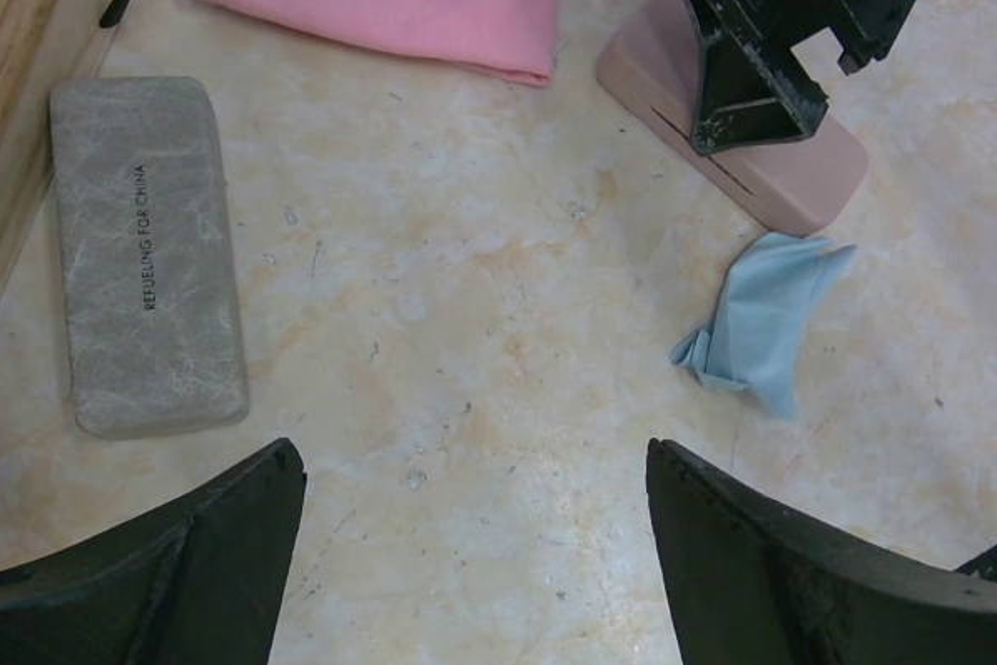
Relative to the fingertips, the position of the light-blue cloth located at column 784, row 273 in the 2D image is higher.
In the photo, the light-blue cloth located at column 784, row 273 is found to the right of the gripper.
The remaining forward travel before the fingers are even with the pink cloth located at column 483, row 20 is 29 centimetres.
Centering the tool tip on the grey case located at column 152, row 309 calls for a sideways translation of 14 centimetres to the left.
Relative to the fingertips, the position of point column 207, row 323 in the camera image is higher.
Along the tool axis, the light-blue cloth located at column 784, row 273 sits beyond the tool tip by 20 centimetres.
